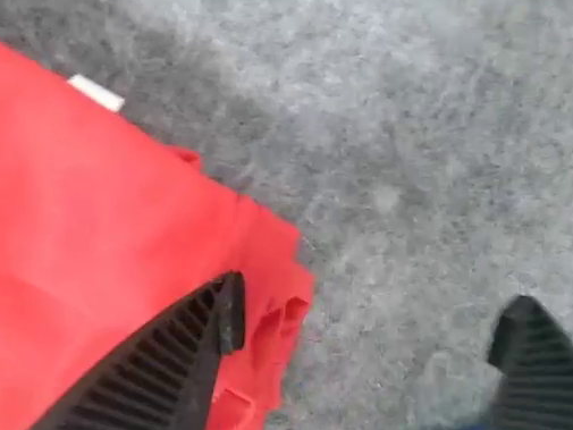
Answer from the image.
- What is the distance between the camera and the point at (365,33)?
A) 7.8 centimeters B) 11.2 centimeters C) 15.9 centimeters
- C
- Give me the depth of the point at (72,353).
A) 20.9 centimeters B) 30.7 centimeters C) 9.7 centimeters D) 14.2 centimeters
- D
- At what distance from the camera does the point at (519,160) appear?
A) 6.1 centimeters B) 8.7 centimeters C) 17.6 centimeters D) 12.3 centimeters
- C
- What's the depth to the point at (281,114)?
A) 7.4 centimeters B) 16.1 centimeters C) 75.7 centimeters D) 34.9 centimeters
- B
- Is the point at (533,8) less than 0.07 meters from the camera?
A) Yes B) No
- B
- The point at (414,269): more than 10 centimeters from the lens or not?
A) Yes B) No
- A
